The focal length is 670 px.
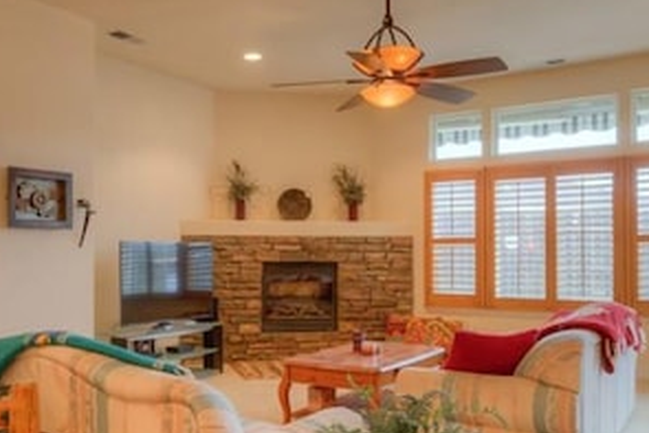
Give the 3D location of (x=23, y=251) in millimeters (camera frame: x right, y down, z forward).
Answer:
(-2125, 248, 4530)

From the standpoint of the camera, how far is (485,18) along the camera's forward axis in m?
5.38

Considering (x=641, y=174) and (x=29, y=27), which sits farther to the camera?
(x=641, y=174)

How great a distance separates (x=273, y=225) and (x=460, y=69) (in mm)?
3420

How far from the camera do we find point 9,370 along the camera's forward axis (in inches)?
89.4

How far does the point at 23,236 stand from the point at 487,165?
4.75 meters

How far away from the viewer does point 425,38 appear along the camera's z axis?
18.9ft

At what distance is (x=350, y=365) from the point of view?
13.1 feet

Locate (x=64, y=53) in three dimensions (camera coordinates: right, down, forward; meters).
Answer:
(-1.93, -1.20, 4.90)

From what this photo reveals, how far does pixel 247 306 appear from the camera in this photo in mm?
7060

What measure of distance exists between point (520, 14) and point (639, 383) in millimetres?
3432

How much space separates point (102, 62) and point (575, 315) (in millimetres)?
4580

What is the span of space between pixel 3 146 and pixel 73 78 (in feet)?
2.76

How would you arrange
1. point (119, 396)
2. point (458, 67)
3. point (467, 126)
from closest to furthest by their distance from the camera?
point (119, 396) < point (458, 67) < point (467, 126)

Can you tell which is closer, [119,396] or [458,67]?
[119,396]

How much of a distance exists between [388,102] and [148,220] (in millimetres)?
3147

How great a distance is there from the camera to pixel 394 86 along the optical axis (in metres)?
4.35

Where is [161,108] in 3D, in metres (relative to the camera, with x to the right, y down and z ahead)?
(-1.67, -1.09, 6.79)

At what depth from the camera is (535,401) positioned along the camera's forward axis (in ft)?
10.7

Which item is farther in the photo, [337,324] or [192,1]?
[337,324]

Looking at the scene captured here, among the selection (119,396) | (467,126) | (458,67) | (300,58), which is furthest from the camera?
(467,126)

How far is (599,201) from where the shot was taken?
6.76m

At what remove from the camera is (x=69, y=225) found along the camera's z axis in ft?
15.8
